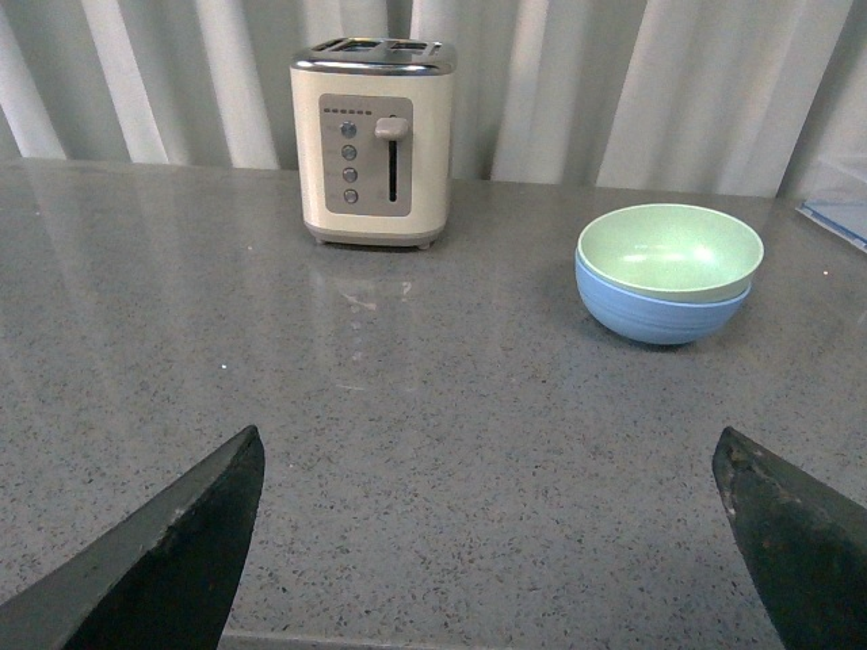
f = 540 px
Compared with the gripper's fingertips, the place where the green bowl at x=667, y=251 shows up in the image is higher.
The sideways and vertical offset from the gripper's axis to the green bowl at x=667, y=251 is 20 cm to the right and 11 cm down.
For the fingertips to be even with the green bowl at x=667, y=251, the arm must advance 37 cm.
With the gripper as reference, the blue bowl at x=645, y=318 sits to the right.
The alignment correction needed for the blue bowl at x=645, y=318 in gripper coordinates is 14 cm to the right and 12 cm down.
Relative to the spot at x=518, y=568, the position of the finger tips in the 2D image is higher.
